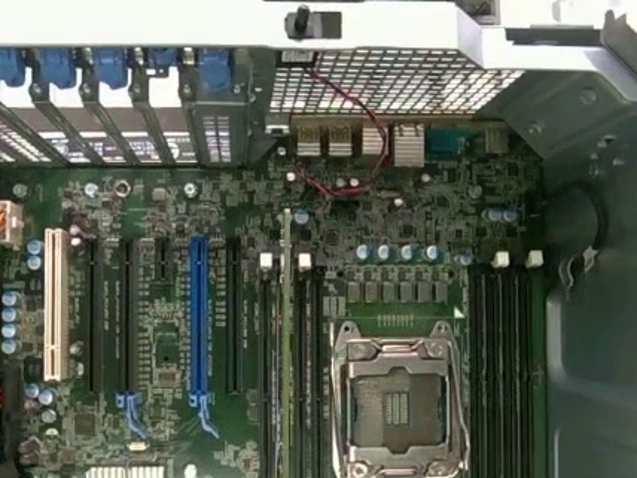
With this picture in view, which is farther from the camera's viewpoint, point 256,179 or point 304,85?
point 256,179

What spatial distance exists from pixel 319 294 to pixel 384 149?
89mm

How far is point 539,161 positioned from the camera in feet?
1.24

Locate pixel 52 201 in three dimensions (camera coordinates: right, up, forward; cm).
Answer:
(-15.7, 2.3, 33.5)

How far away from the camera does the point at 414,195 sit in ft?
1.20

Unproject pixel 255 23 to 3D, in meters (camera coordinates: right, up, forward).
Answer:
(-0.022, 0.074, 0.206)

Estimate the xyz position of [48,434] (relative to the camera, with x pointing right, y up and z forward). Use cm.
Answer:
(-15.7, -11.3, 31.7)

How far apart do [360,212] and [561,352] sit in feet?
0.47

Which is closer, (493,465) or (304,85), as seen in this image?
(304,85)

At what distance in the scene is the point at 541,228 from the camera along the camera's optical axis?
1.224ft

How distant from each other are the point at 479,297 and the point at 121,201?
0.725 ft

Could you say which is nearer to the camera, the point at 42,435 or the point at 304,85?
the point at 304,85

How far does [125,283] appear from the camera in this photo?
0.33 metres

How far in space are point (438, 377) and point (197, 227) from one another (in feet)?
0.55

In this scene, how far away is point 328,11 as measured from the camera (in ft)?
0.69

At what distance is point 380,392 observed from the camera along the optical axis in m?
0.34

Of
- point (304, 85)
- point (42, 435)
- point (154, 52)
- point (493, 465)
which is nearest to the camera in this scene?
point (154, 52)

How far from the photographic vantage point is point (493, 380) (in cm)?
35.5

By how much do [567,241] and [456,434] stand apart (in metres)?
0.13

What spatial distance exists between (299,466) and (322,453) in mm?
15

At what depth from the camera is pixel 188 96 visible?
24.3 cm

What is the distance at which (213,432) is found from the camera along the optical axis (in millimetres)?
328

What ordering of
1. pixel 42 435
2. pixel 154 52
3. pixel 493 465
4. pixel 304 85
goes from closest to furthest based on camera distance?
pixel 154 52
pixel 304 85
pixel 42 435
pixel 493 465
